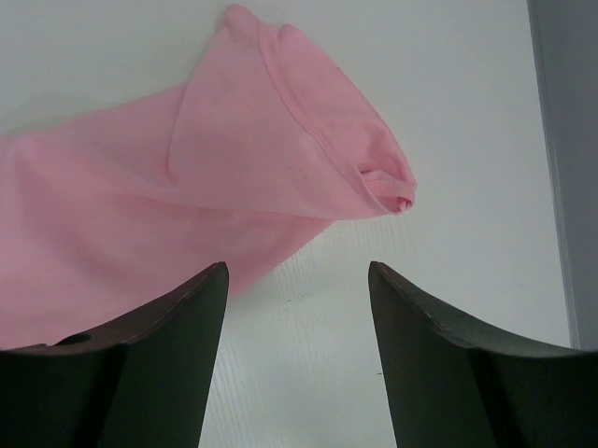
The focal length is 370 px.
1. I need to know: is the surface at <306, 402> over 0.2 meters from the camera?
Yes.
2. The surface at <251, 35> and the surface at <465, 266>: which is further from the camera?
The surface at <465, 266>.
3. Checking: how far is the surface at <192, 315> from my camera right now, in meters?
~0.104 meters.
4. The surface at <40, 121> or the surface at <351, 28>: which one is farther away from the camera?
The surface at <351, 28>.
